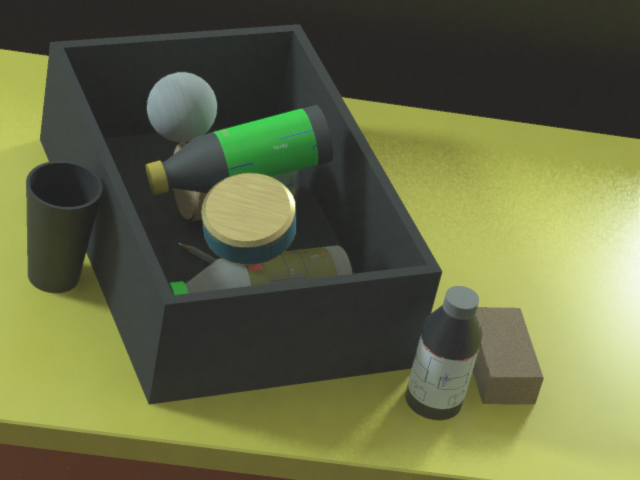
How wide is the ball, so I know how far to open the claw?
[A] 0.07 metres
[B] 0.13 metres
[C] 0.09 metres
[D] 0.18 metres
[A]

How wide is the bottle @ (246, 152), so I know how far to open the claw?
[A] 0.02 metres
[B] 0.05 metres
[B]

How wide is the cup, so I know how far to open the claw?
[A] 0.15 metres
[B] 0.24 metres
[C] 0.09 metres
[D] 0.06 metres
[D]

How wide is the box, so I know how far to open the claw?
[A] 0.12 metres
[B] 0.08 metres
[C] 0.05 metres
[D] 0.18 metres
[C]

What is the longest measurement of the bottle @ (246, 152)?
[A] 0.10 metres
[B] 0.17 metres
[B]

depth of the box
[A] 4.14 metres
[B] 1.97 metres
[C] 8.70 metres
[B]

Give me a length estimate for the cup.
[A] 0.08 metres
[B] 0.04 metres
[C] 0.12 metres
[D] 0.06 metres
[C]

